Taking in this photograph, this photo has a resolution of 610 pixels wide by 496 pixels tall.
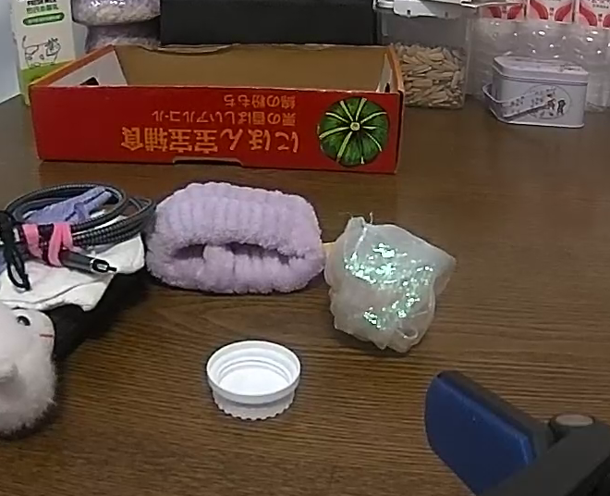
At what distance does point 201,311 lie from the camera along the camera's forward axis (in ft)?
1.24

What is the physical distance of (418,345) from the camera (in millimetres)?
352

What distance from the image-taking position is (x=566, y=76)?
2.330 ft

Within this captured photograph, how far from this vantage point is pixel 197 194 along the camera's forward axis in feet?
1.29

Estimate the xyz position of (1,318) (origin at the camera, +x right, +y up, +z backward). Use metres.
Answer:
(-0.127, -0.031, -0.269)

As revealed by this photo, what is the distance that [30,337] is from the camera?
27.1 cm

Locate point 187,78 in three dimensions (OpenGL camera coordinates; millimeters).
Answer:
(-135, 198, -777)

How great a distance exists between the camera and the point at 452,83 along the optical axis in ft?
2.52

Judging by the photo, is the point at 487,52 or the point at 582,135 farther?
the point at 487,52

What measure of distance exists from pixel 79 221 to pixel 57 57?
516mm

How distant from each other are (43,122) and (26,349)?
368 mm

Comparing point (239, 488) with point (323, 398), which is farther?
point (323, 398)

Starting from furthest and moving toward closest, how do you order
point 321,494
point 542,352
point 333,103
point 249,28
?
point 249,28, point 333,103, point 542,352, point 321,494

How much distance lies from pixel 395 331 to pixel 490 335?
0.07m

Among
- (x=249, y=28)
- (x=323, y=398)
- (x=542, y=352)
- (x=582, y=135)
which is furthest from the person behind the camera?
(x=249, y=28)

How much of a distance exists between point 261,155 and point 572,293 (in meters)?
0.29

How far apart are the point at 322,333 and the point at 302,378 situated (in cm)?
3.8

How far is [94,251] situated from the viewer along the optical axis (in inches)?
13.85

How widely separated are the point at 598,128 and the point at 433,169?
27.1 centimetres

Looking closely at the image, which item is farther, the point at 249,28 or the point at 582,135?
the point at 249,28

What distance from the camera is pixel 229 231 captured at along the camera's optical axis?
381 millimetres

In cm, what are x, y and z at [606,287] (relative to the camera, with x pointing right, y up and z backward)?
(19.3, -2.6, -40.7)

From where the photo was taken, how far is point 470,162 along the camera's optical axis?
61.5 centimetres
